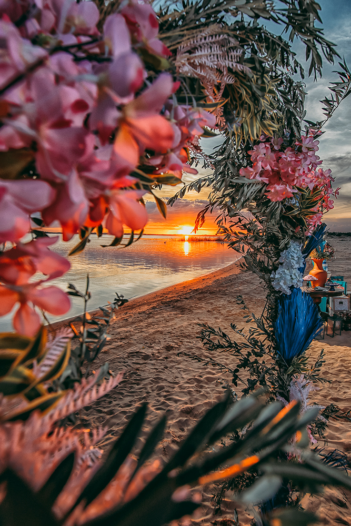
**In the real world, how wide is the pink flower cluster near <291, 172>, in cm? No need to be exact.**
32

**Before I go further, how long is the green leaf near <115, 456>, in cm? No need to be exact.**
10

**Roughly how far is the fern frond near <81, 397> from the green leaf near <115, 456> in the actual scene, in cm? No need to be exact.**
8

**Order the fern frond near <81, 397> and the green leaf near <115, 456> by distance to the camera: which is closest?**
green leaf

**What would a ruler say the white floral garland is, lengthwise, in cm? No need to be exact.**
21

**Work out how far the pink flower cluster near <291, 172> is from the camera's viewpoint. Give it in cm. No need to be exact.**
103

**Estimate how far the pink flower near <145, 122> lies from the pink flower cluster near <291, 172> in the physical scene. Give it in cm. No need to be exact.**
86

